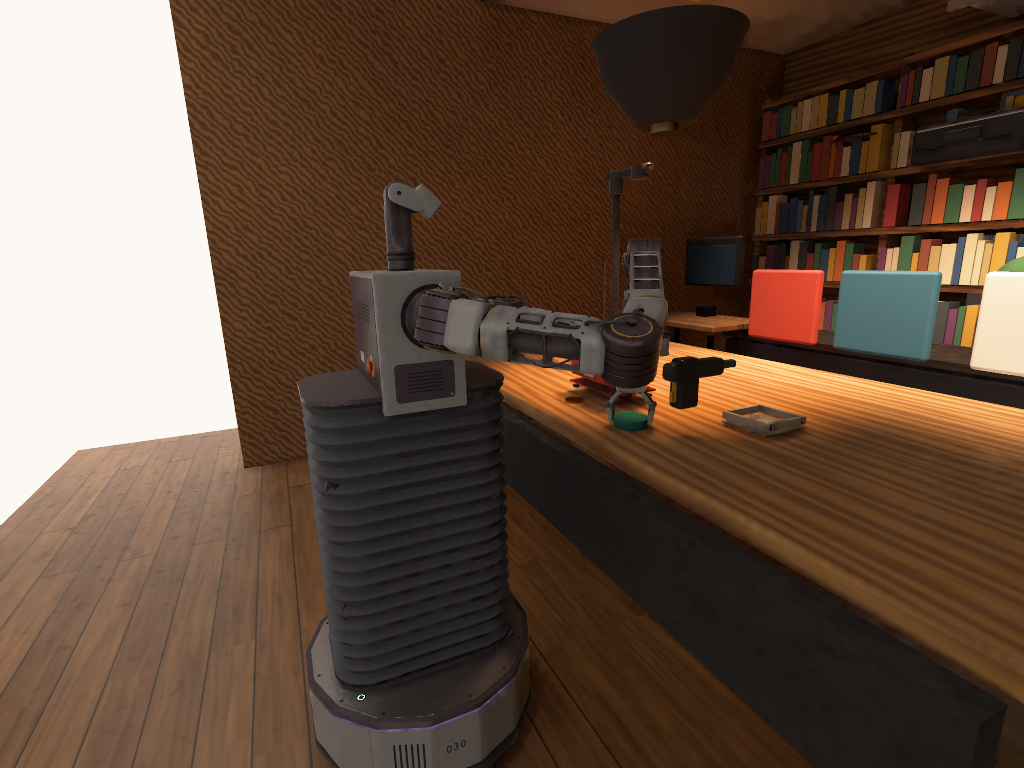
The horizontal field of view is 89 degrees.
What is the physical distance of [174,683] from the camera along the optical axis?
1.606 metres

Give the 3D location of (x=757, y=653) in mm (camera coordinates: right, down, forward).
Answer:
(422, 463, 900)

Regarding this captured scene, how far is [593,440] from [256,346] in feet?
8.234

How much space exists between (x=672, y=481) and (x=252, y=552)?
1.979m

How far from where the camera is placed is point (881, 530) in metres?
0.927

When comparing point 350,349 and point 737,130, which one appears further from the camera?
point 737,130

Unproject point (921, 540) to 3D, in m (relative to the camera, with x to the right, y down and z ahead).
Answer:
(0.698, 0.267, 0.892)

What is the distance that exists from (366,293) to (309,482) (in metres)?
2.264

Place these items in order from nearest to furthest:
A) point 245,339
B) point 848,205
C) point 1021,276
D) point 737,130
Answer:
1. point 1021,276
2. point 245,339
3. point 848,205
4. point 737,130

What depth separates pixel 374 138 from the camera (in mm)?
3211

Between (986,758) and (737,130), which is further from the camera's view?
(737,130)

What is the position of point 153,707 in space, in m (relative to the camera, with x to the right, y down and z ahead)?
(-1.042, 0.940, 1.521)

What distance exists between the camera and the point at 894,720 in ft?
2.283

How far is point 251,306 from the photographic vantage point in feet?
10.234

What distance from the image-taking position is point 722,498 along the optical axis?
1.065 metres

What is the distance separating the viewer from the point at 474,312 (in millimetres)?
933

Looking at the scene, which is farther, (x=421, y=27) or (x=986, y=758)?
(x=421, y=27)

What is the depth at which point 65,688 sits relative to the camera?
62.99 inches

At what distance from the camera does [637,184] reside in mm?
4046

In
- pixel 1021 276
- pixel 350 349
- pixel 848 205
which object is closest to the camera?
pixel 1021 276

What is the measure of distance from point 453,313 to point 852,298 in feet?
8.554

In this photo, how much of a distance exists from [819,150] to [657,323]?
3.849m

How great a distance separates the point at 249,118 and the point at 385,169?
77.4 cm
